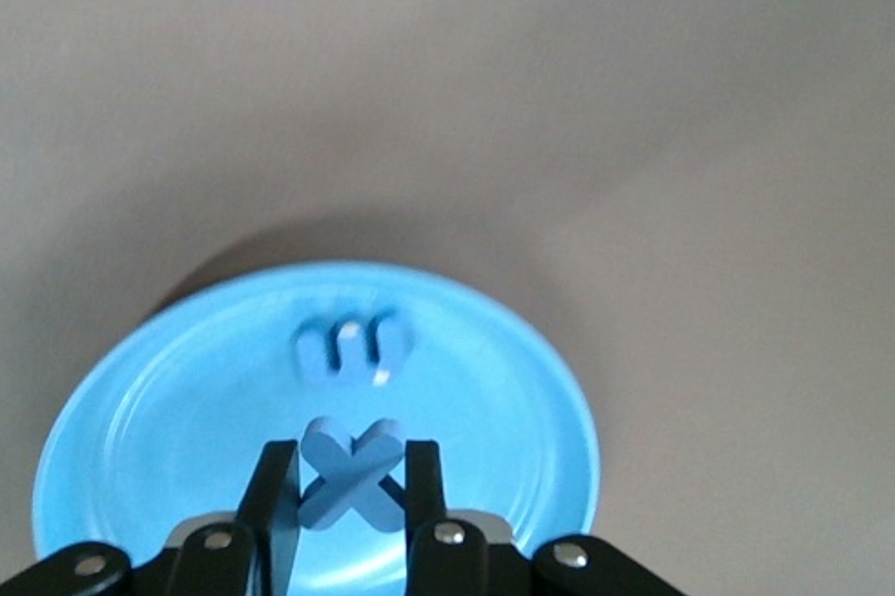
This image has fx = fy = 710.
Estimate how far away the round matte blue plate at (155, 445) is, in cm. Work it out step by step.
Physical size ~ 17.3 cm
Edges: (60, 416), (586, 404)
Apparent size = sqrt((586 - 60)**2 + (416 - 404)**2) = 526 px
Depth = focal length * physical size / apparent size = 710 * 17.3 / 526 = 23.4 cm
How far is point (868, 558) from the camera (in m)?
0.337
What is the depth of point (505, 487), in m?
0.280
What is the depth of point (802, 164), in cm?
25.7
